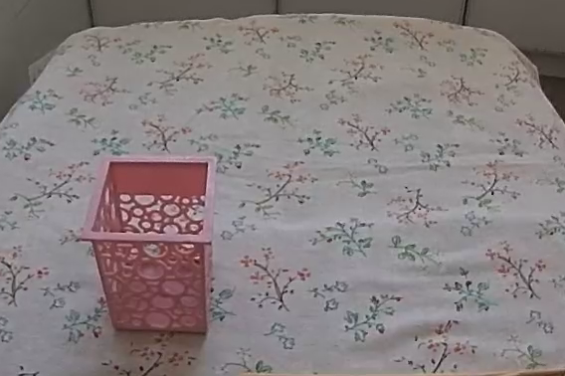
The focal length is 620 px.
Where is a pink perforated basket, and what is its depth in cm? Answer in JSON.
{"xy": [138, 276], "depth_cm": 38.5}
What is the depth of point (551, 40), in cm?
115.7
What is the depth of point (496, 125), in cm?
59.3
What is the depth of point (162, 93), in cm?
66.0
